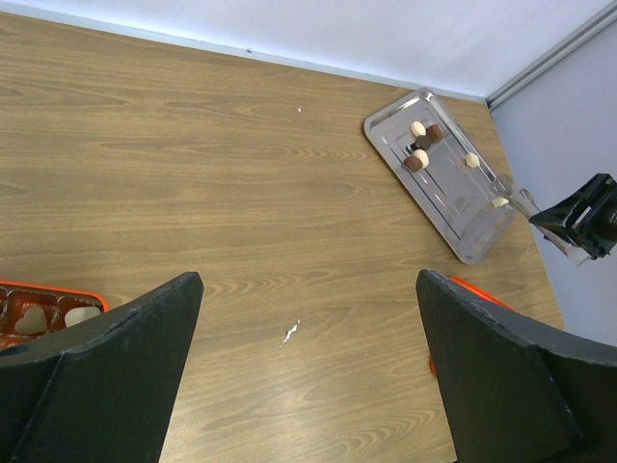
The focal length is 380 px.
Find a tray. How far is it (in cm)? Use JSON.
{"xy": [453, 192], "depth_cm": 77.7}
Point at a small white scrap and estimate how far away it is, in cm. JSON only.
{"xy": [294, 328], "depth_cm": 53.3}
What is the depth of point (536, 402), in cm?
7.0
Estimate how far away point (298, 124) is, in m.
0.659
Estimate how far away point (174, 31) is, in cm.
60.4
